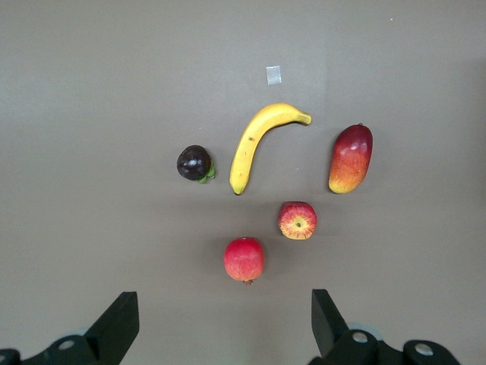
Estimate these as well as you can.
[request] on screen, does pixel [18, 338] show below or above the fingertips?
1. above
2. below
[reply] 2. below
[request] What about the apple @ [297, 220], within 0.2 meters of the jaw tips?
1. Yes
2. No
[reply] 2. No
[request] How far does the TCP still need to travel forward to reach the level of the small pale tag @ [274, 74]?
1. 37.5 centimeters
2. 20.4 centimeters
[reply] 1. 37.5 centimeters
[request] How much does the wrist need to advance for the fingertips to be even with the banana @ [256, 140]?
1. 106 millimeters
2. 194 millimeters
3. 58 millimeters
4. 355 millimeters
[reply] 4. 355 millimeters
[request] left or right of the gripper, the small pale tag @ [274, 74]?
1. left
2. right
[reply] 2. right
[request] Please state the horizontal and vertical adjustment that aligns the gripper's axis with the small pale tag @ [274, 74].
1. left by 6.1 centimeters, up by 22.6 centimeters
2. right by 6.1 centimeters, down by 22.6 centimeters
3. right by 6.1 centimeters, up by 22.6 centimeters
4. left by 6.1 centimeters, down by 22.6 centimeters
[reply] 3. right by 6.1 centimeters, up by 22.6 centimeters
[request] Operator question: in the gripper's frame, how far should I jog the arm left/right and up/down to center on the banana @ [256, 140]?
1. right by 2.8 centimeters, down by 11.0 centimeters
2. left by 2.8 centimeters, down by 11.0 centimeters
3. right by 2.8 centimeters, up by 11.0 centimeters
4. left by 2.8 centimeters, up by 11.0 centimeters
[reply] 3. right by 2.8 centimeters, up by 11.0 centimeters
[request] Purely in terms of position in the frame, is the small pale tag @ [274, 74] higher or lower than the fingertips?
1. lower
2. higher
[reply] 2. higher
